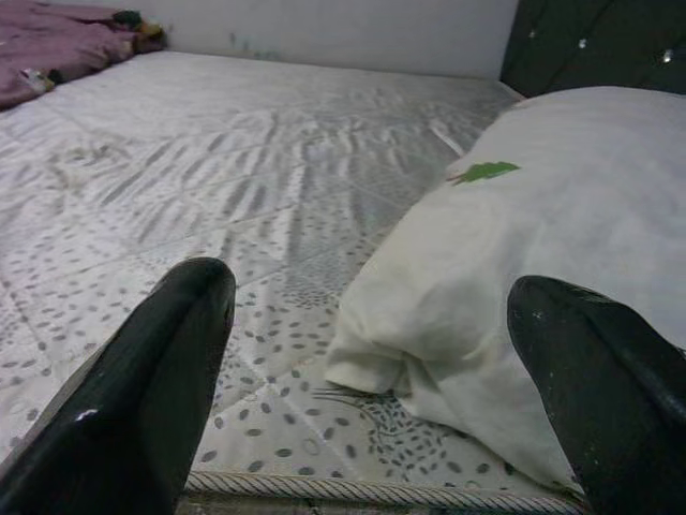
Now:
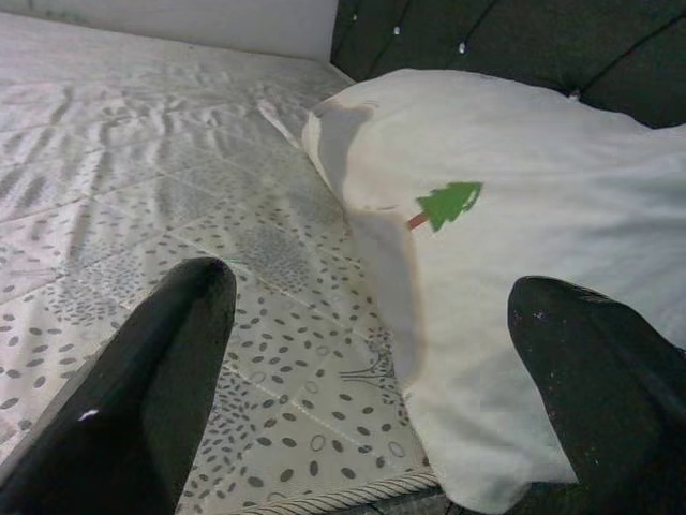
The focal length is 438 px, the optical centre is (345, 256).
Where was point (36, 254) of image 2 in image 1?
[265, 248]
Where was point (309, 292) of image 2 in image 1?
hidden
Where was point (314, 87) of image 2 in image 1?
[484, 106]
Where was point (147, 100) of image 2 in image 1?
[335, 122]
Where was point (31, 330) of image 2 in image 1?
[268, 308]
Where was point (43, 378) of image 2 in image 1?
[280, 345]
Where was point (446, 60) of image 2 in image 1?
[643, 73]
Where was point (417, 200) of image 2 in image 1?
hidden
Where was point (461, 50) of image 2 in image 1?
[666, 59]
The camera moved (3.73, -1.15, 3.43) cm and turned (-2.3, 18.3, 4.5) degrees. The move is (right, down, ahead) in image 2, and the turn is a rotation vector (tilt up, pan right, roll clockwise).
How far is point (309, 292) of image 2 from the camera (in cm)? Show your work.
Match in image 1: hidden, so can't triangulate
Depth by eye ≈ 38.6 cm
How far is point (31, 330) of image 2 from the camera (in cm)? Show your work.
Match in image 1: (268, 308)
Lens distortion: small
Without the rotation = (268, 308) rotated by (2.3, -18.3, -4.5) degrees = (115, 308)
Shift in x = 115 - 31 = 84 px
Pixels from centre = 115 - 345 = -230 px
Depth = (focal length · move right - pixels from centre · move ahead) / shift = (438 · 3.73 - (-230) · 3.43) / 84 = (1633.74 - (-788.9)) / 84 = 2422.64 / 84 = 28.8 cm
